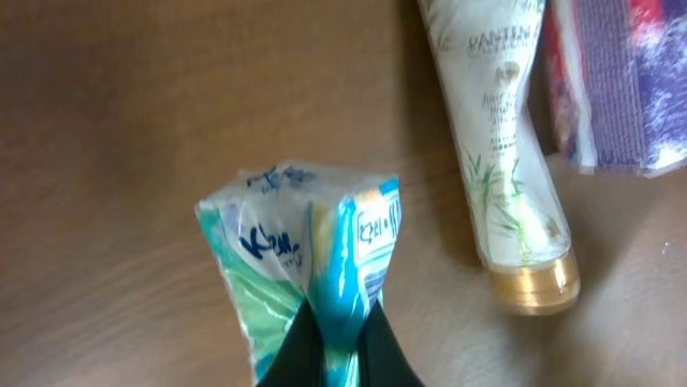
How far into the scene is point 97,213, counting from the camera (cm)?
The distance from the camera to point 97,213 is 17 cm.
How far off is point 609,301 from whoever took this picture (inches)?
Point 609,301 lies at roughly 11 in from the camera.
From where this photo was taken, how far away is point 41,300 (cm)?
Looking through the camera, point 41,300 is about 18 cm away.
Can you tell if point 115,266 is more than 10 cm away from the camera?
yes
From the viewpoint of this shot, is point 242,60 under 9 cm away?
no
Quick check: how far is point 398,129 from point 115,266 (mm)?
As the crow flies, point 398,129 to point 115,266 is 171 mm.
